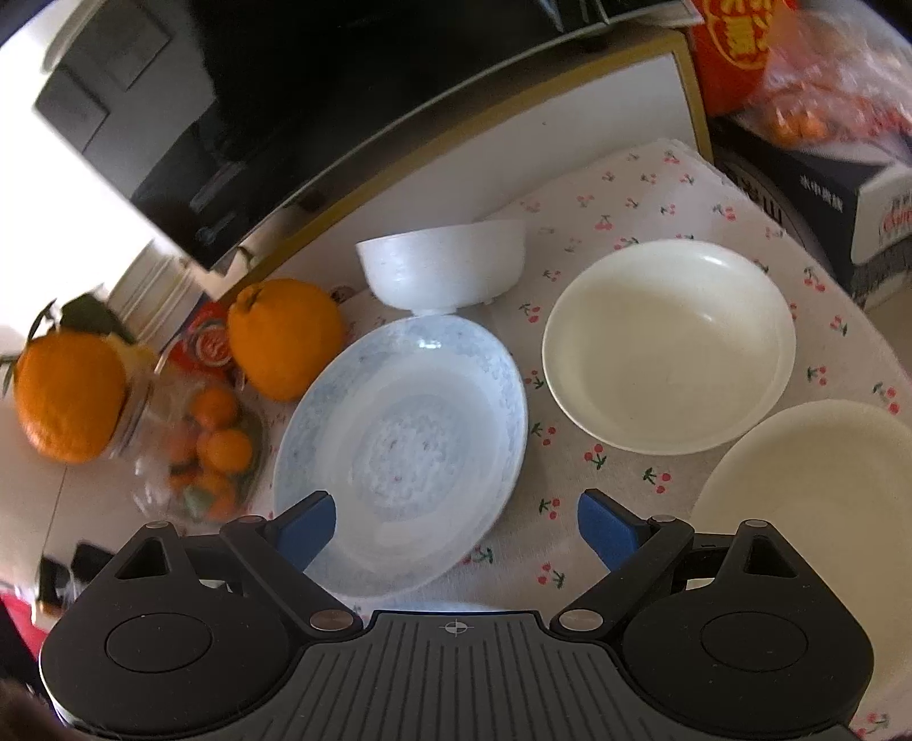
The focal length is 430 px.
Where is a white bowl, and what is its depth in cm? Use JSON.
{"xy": [444, 268], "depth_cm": 22.9}
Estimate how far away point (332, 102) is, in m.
0.235
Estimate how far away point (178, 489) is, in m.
0.293
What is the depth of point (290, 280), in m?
0.314
